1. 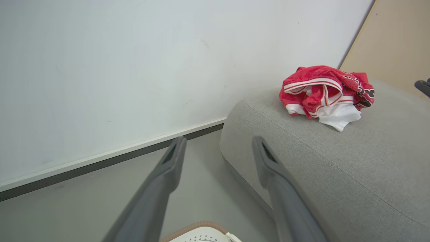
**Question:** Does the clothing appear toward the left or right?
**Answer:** Right

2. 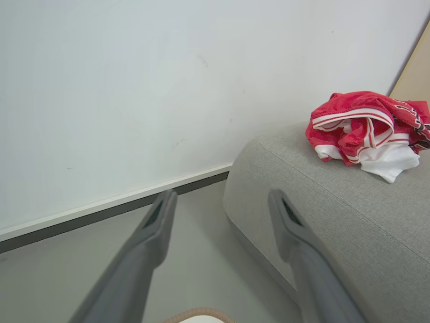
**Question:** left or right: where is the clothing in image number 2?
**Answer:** Right

